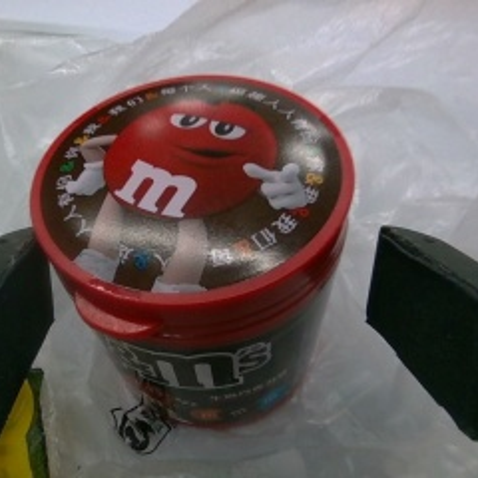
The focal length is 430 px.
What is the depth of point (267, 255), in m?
0.07
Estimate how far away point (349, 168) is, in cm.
8.1
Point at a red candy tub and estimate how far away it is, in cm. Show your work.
Pixel: (194, 186)
Edge pixels: (32, 200), (328, 281)
Span in the image = sqrt((328 - 32)**2 + (281 - 200)**2) = 307 px
Physical span ~ 5.5 cm
Depth = focal length * physical span / span in the image = 430 * 5.5 / 307 = 7.7 cm
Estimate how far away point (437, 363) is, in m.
0.08
